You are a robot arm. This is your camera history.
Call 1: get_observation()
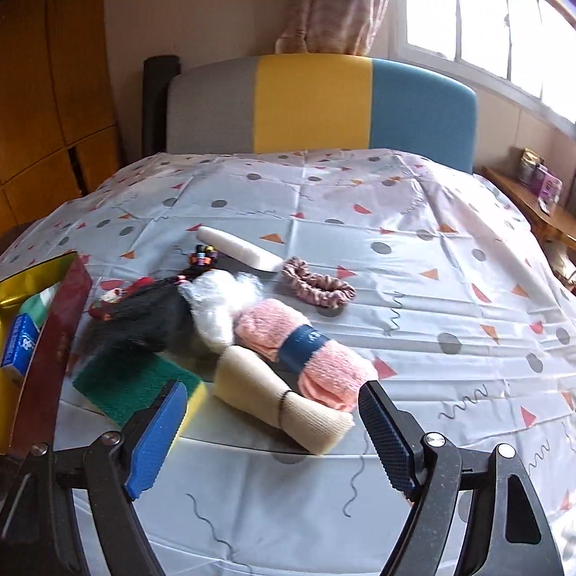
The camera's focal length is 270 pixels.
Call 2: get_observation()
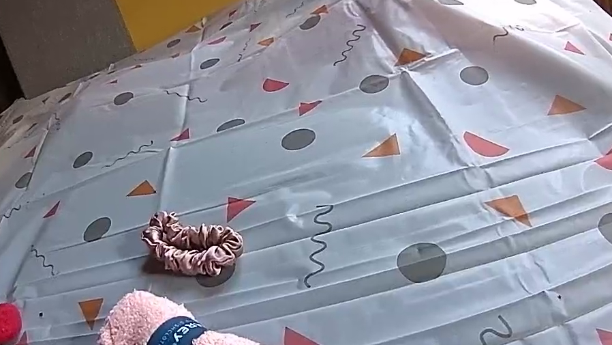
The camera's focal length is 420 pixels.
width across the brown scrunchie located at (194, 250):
0.037 m
